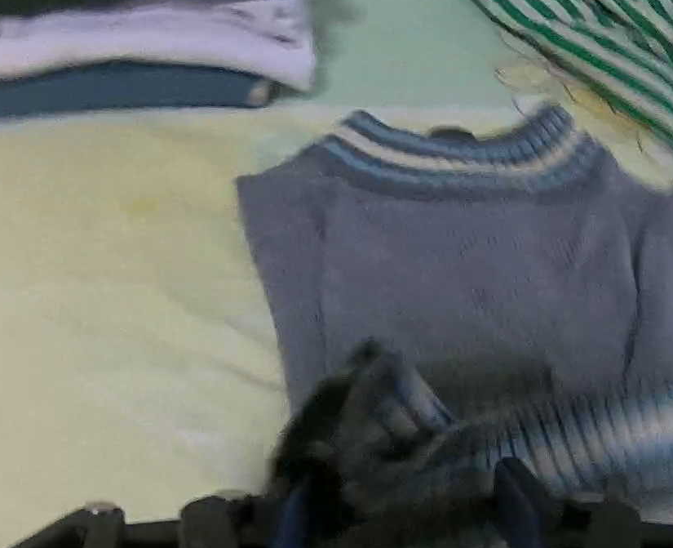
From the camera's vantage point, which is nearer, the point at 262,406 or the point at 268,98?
the point at 262,406

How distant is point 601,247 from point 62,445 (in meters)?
0.261

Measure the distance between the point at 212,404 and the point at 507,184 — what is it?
18.9cm

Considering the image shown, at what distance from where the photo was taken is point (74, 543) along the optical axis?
0.086 m

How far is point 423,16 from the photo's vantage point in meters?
0.491

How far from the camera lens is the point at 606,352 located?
242 millimetres

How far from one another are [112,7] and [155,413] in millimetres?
234

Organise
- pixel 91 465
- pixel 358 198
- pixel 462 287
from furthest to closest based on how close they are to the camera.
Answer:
1. pixel 358 198
2. pixel 462 287
3. pixel 91 465

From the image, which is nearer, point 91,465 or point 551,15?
point 91,465

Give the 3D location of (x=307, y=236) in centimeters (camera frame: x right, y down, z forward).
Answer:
(-1.3, -1.7, 27.2)

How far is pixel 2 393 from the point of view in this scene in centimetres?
22.1

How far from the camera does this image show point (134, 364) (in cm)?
23.7

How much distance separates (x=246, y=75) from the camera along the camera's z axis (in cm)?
35.1

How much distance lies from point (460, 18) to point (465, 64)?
0.290 ft

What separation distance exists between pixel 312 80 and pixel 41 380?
0.234m

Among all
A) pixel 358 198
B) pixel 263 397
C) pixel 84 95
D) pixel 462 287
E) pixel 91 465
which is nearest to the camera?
pixel 91 465

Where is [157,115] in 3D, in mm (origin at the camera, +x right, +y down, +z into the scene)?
(-111, -98, 356)

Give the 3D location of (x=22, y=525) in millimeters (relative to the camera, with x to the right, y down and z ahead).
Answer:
(-117, 87, 186)

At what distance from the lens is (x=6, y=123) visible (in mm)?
346

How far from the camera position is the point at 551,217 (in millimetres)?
302

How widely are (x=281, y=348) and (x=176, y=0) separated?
216 mm

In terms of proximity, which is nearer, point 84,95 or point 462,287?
point 462,287

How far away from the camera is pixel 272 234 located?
10.93 inches
